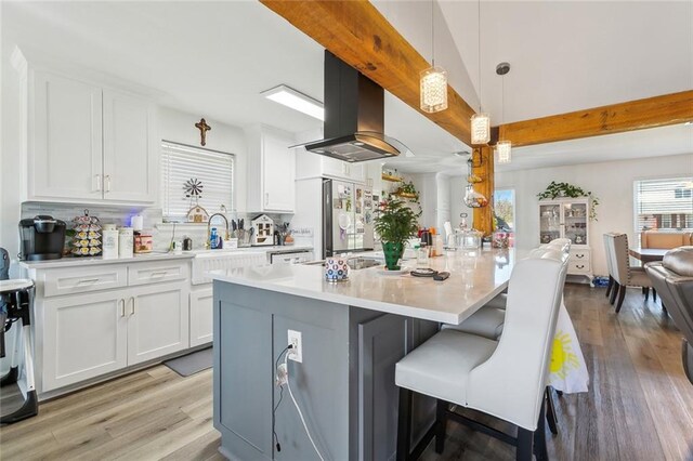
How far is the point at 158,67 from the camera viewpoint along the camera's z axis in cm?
245

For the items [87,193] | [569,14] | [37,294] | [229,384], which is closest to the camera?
[229,384]

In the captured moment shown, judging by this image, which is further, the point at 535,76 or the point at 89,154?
the point at 535,76

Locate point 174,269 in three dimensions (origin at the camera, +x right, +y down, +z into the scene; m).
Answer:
(-1.51, 0.35, 2.77)

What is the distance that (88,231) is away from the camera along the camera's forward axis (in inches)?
100

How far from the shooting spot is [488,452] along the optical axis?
1.64 meters

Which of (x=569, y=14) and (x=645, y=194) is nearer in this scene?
(x=569, y=14)

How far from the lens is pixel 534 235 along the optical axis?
6.77m

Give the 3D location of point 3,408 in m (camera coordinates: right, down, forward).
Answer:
(-2.21, 1.15, 2.03)

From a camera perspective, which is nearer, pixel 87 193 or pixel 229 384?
pixel 229 384

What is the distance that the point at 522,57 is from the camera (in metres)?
3.48

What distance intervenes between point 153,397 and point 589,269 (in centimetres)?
715

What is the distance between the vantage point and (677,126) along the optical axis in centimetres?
415

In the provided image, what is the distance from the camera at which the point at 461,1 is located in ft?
9.78

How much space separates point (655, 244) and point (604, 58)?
13.4 ft

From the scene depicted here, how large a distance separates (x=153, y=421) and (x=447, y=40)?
409 centimetres

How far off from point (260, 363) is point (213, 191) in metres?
2.76

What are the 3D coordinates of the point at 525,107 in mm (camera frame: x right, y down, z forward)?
(2330, -1598, 4086)

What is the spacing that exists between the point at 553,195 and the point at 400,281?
21.1 ft

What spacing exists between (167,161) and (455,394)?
3442 millimetres

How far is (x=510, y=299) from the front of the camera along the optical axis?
1.09 meters

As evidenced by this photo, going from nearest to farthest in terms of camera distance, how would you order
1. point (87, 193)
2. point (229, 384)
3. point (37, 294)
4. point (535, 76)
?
point (229, 384) < point (37, 294) < point (87, 193) < point (535, 76)

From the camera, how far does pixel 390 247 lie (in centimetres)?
180
